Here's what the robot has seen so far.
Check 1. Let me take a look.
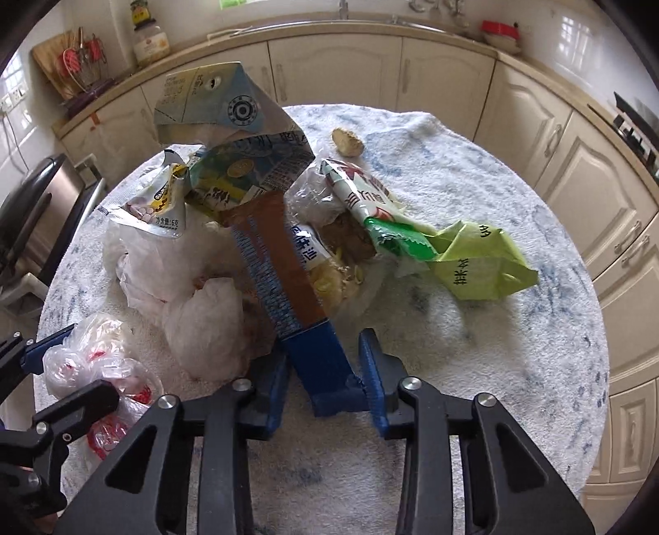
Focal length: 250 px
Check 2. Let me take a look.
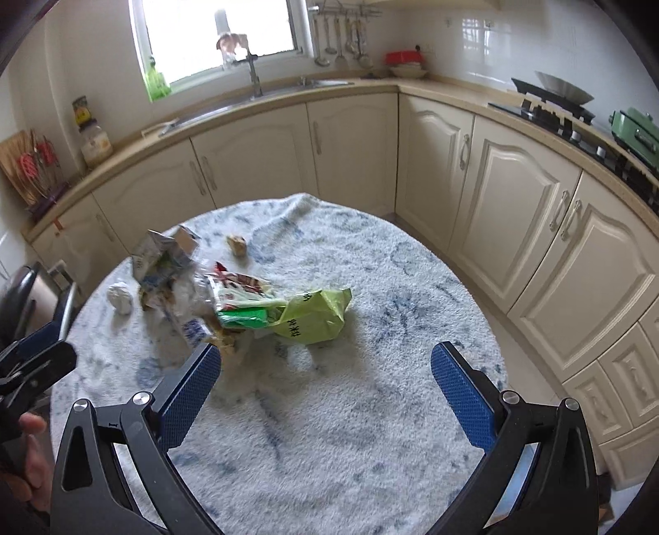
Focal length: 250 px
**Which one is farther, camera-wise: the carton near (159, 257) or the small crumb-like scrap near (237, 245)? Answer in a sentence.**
Given the carton near (159, 257) and the small crumb-like scrap near (237, 245), the farther one from the lens is the small crumb-like scrap.

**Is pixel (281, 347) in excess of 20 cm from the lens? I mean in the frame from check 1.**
No

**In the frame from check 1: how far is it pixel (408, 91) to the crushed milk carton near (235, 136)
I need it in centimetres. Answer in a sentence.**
In the real scene, pixel (408, 91) and the crushed milk carton near (235, 136) are separated by 93.8 cm, point to point.

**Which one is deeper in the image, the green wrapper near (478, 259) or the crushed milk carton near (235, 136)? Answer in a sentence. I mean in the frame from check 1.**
Of the crushed milk carton near (235, 136) and the green wrapper near (478, 259), the one sitting further away is the green wrapper.

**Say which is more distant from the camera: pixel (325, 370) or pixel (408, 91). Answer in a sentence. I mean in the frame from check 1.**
Of pixel (325, 370) and pixel (408, 91), the more distant from the viewpoint is pixel (408, 91).

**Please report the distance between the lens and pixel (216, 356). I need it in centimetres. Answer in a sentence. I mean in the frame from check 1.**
Along the camera's viewing axis, pixel (216, 356) is 10.6 cm out.

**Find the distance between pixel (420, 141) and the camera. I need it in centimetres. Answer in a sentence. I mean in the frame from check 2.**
Pixel (420, 141) appears at a camera distance of 93.4 cm.

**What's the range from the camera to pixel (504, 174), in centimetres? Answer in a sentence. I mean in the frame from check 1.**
The z-distance from the camera to pixel (504, 174) is 20.1 cm.

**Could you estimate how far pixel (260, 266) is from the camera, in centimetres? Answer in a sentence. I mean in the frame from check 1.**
From where the picture was taken, pixel (260, 266) is about 10.4 cm away.

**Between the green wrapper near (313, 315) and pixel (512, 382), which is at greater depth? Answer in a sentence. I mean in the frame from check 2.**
Of the green wrapper near (313, 315) and pixel (512, 382), the more distant from the viewpoint is pixel (512, 382).

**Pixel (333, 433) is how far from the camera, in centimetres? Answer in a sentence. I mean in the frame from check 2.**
The camera is separated from pixel (333, 433) by 16.3 cm.

